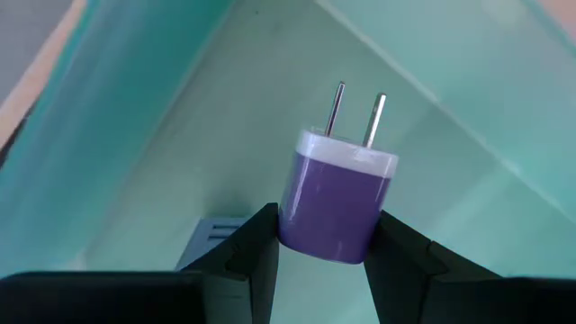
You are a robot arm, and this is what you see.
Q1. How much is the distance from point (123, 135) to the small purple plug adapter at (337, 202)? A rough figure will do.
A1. 0.10 m

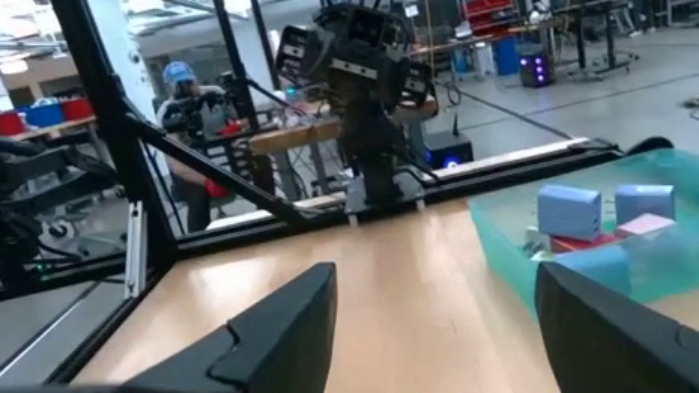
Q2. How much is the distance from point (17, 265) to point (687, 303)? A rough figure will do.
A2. 0.92 m

